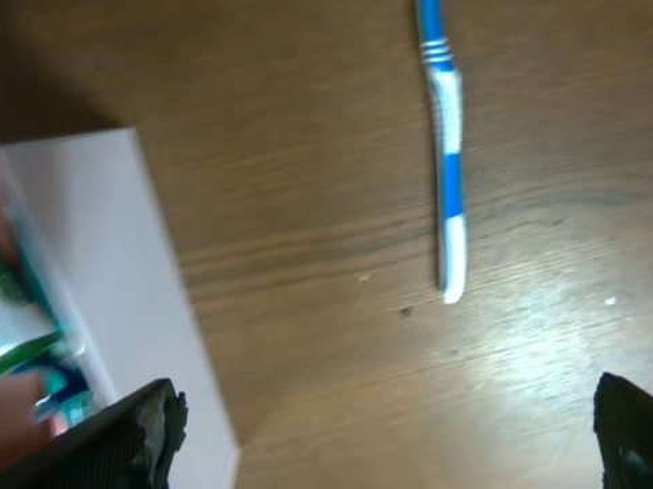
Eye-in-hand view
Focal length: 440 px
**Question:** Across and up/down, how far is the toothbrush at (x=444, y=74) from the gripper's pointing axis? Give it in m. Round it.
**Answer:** Right by 0.03 metres; up by 0.06 metres

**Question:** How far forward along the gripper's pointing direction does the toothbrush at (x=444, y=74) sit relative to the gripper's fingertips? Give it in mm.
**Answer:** Roughly 149 millimetres

